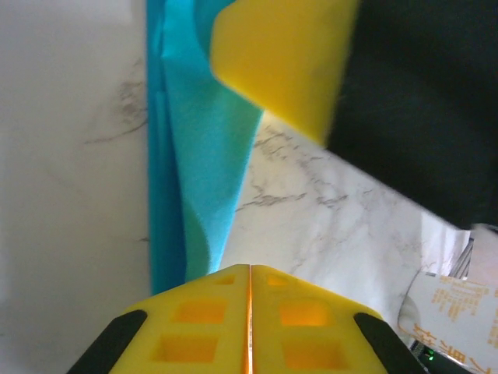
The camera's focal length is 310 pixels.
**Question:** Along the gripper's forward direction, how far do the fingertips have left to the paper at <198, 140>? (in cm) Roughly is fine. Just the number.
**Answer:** 1

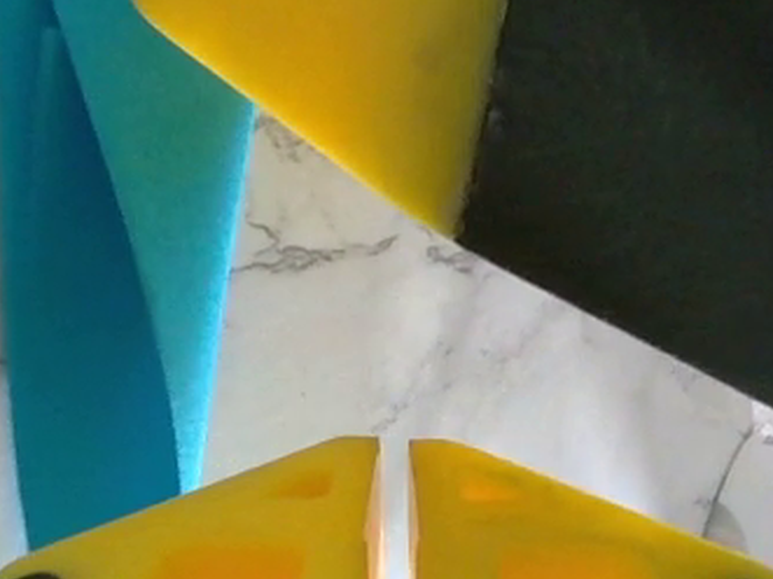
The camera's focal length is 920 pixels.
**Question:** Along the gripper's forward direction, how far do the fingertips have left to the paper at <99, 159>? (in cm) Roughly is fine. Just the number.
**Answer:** 3

